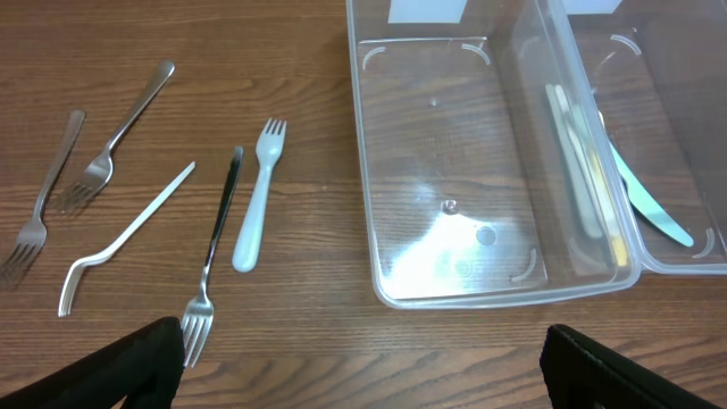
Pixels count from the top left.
What is the depth gap between the gripper fingertips and the shorter fork @ [31, 236], along the approach direction only?
A. 463 mm
B. 2215 mm
C. 1013 mm
D. 212 mm
Answer:
D.
What is the depth gap between the gripper fingertips and the white plastic utensil @ [268, 149], along the approach direction only?
A. 279 mm
B. 128 mm
Answer:
A.
how much to nudge the hand left or right for the shorter fork @ [31, 236]
A. left: 300 mm
B. right: 300 mm
Answer:
A.
How should I move, left or right, to get my gripper in line with the white plastic utensil @ [268, 149]?
A. right
B. left
Answer:
B.
